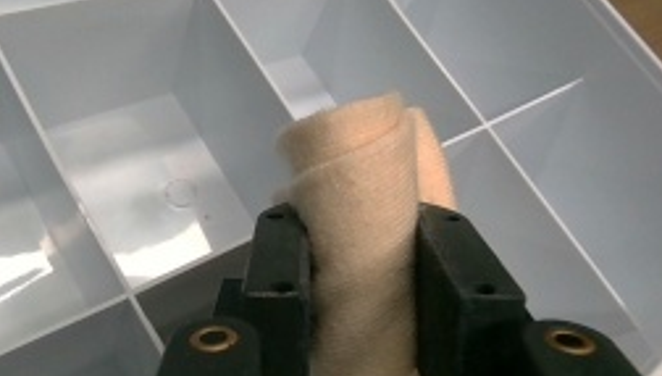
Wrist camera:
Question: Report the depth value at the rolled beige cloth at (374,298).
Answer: Somewhere near 9.0 centimeters.

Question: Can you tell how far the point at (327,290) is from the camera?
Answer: Its depth is about 9.0 centimeters.

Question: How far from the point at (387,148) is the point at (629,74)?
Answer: approx 15.4 centimeters

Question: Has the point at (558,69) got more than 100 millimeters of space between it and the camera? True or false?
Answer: true

